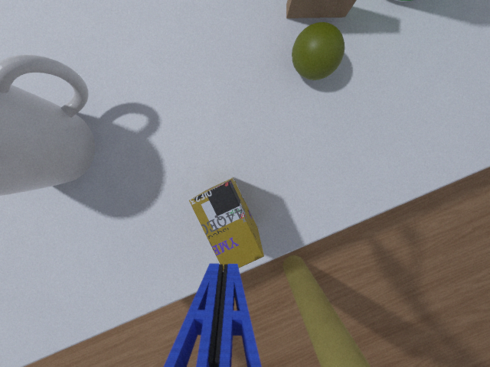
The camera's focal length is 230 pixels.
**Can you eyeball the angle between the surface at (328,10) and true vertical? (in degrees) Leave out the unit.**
0

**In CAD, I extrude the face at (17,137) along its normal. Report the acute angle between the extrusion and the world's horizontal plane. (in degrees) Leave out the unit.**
1

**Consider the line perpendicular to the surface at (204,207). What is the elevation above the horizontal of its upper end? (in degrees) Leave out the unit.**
90

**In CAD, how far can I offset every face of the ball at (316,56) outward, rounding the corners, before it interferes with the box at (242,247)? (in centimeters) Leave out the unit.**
10.8

